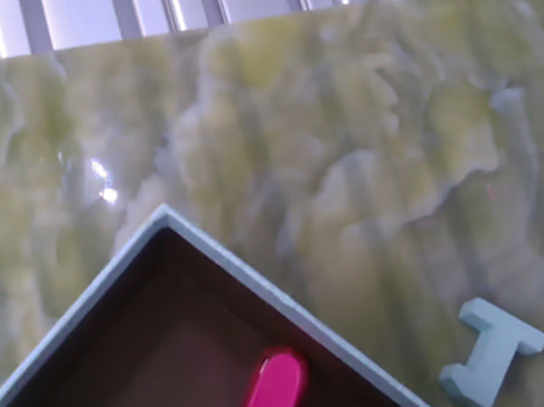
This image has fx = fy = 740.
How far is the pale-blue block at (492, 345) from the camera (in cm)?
31.7
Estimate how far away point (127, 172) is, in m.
0.316
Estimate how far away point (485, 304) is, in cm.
31.0
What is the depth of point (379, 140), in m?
0.337
